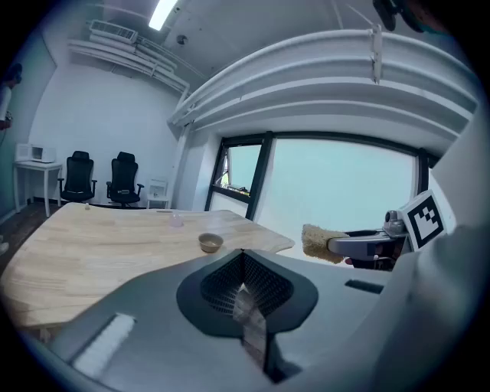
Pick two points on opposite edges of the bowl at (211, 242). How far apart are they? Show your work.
True size ≈ 11.4 cm
Opposite edges: (199, 243), (223, 243)
Size in the image = 223 − 199 = 24 px
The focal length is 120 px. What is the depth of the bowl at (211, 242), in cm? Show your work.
Depth = focal length × true size / size in the image = 120 × 11.4 / 24 = 57.0 cm
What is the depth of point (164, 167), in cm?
220.6
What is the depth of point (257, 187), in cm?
138.0
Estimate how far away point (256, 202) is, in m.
1.416
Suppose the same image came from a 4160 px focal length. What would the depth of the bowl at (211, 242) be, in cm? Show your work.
Depth = focal length × true size / size in the image = 4160 × 11.4 / 24 = 1976.0 cm
